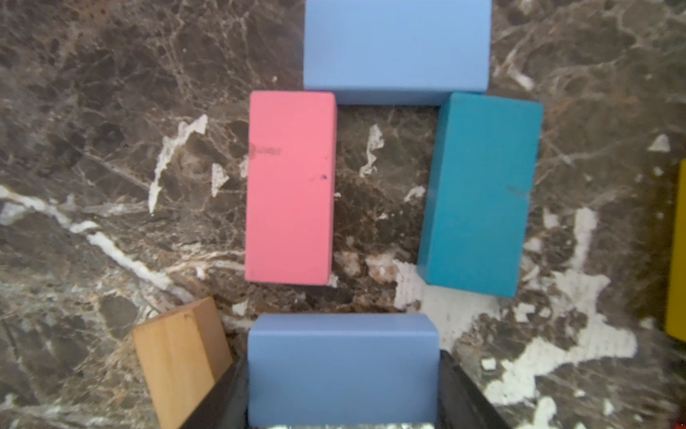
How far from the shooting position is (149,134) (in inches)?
4.23

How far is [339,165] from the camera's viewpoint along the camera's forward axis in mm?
104

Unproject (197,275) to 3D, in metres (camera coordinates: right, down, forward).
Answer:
(-0.059, 0.023, 0.108)

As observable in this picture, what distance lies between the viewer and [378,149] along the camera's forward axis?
10.3cm

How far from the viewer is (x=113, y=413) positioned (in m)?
0.112

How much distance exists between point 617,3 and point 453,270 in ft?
0.361

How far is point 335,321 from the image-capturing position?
0.295 ft

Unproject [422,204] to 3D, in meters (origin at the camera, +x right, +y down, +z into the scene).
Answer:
(0.030, -0.004, 0.103)

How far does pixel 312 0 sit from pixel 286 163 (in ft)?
0.167

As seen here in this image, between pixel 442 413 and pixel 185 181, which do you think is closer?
pixel 442 413

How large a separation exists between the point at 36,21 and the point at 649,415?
280mm

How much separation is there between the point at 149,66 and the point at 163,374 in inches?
4.30

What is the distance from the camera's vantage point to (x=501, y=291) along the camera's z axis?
0.089 m

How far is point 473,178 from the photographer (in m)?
0.088

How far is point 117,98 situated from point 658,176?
21.0cm

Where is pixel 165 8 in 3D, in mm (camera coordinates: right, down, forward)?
(-70, -76, 106)

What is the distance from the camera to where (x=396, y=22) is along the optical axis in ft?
0.287

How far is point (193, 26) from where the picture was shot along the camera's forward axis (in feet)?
0.346

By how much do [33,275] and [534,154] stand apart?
0.646 feet

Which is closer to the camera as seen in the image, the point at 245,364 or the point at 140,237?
the point at 245,364

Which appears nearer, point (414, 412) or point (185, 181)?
point (414, 412)
